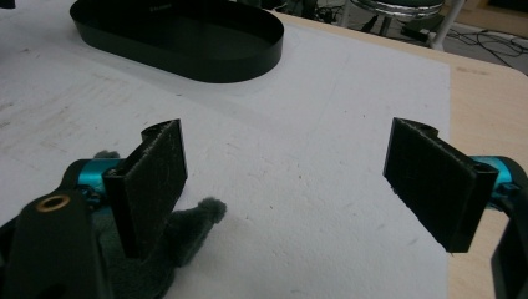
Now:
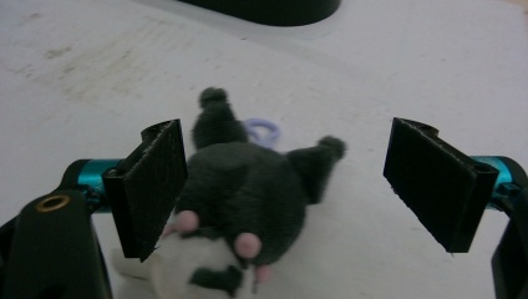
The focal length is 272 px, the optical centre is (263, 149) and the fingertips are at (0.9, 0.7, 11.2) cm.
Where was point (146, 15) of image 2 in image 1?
[94, 72]
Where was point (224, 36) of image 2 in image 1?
[161, 93]
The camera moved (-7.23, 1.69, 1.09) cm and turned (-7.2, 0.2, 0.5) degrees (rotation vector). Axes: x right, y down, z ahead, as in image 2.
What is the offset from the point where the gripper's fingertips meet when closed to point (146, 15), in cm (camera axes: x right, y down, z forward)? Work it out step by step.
Match in image 1: (94, 72)
Lens distortion: small
With the camera's turn undone = (94, 72) rotated by (7.2, -0.2, -0.5) degrees = (84, 35)
Parallax in x = 84 - 146 = -62 px
Pixels from centre = 84 - 263 = -179 px
Depth = (focal length × move right - pixels from centre × move ahead) / parallax = (272 × (-7.23) - (-179) × 1.09) / (-62) = (-1966.56 - (-195.11)) / (-62) = -1771.45 / (-62) = 28.6 cm
Right of the camera ≈ -12.5 cm
Down from the camera ≈ -14.3 cm
Offset = (right, down, depth) - fingertips = (-12.5, -14.3, 28.6) - (0.9, 0.7, 11.2) = (-13.4, -15.0, 17.4) cm
Between the fingers? no
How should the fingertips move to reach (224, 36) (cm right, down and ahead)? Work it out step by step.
Match in image 1: (161, 93)
Lens distortion: small
With the camera's turn undone = (161, 93) rotated by (7.2, -0.2, -0.5) degrees = (156, 57)
Parallax in x = 156 - 224 = -68 px
Pixels from centre = 156 - 263 = -107 px
Depth = (focal length × move right - pixels from centre × move ahead) / parallax = (272 × (-7.23) - (-107) × 1.09) / (-68) = (-1966.56 - (-116.63)) / (-68) = -1849.93 / (-68) = 27.2 cm
Right of the camera = (x - centre x) × depth / focal length = (224 - 263) × 27.2 / 272 = -3.9 cm
Down from the camera = (y - centre y) × depth / focal length = (36 - 149) × 27.2 / 272 = -11.3 cm
Offset = (right, down, depth) - fingertips = (-3.9, -11.3, 27.2) - (0.9, 0.7, 11.2) = (-4.8, -12.0, 16.0) cm
Between the fingers? no
